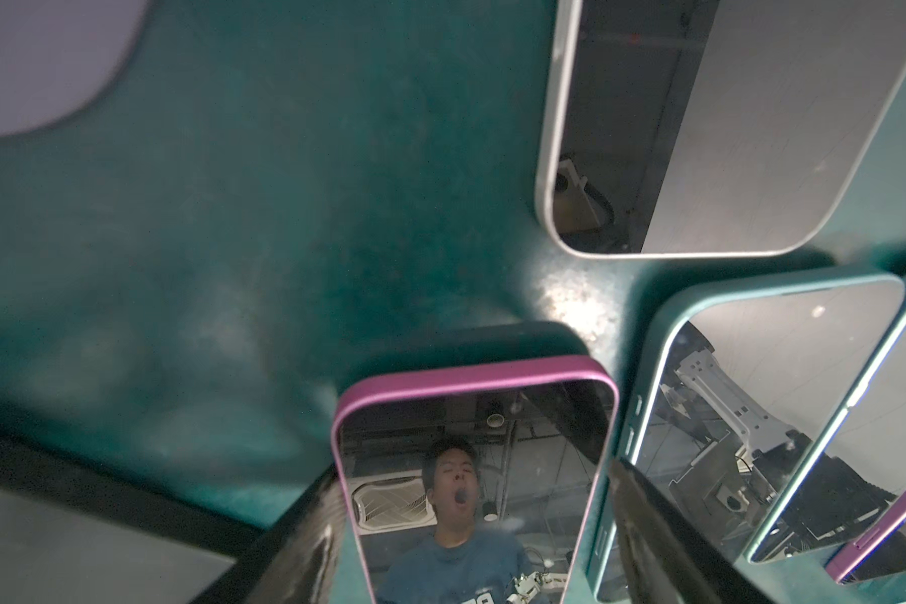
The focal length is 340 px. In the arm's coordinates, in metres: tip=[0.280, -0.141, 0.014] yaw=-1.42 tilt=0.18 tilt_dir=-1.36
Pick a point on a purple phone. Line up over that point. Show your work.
Purple phone: pixel (468, 451)
Where the gripper would land: (474, 485)
Offset right in the image ≈ -0.001 m
Offset up in the image ≈ 0.012 m
Image right, in the arm's axes = (cos(yaw), sin(yaw)) = (cos(-1.42), sin(-1.42)) = (0.150, -0.989)
Image up, in the arm's axes = (-sin(yaw), cos(yaw)) = (0.989, 0.150)
Move = offset right × image right + offset up × image up = -0.001 × (0.150, -0.989) + 0.012 × (0.989, 0.150) = (0.012, 0.003) m
New position = tip + move = (0.280, -0.141) + (0.012, 0.003) = (0.292, -0.138) m
Distance to move = √(0.012² + 0.003²) = 0.012 m
Already lined up (within 0.02 m)? 0.012 < 0.02, so yes
